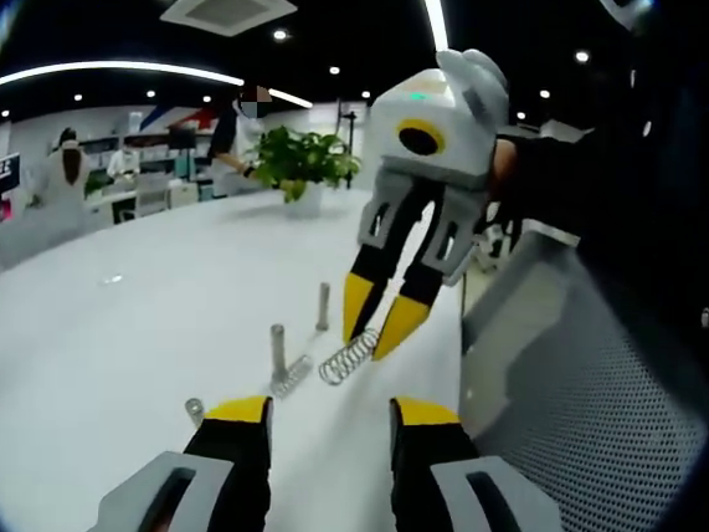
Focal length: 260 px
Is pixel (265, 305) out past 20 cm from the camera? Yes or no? yes
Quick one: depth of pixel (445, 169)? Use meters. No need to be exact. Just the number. 0.15
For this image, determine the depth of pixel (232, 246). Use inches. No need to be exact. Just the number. 23
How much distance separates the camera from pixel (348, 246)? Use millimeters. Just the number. 632
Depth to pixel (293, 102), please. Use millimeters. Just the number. 4169
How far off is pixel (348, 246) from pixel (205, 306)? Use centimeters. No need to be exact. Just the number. 38
